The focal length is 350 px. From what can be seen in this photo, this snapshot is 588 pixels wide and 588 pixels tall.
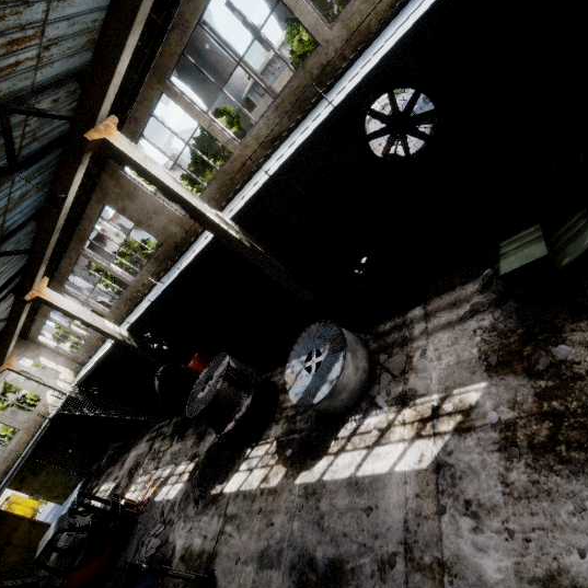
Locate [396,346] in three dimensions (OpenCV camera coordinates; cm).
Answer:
(233, 118, 778)

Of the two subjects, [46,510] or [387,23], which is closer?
[387,23]

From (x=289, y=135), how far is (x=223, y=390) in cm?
772

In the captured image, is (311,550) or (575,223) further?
(311,550)

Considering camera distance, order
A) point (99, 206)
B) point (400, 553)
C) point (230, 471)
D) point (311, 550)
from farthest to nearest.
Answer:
point (99, 206), point (230, 471), point (311, 550), point (400, 553)

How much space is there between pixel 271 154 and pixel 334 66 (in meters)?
3.14

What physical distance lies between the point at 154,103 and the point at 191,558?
42.4ft

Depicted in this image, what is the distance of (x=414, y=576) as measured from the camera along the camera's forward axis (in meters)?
4.87

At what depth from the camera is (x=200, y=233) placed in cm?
1426

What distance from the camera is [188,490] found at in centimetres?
1153

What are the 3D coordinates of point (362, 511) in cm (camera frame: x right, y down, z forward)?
(122, 381, 608)

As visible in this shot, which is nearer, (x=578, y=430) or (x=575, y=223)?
(x=578, y=430)

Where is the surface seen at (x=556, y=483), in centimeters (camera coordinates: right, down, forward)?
(324, 233, 421)

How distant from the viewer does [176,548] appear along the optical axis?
33.1ft

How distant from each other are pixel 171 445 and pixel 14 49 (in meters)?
13.8

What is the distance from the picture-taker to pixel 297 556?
21.8 ft

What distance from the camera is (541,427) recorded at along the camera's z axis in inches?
184

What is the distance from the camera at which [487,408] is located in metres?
5.39

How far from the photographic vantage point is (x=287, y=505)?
7622 mm

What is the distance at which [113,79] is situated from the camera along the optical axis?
7.46 m

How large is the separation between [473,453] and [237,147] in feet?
33.9

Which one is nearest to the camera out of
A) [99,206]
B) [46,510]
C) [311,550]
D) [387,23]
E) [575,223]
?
[575,223]

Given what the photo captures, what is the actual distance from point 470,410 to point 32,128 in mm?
12847
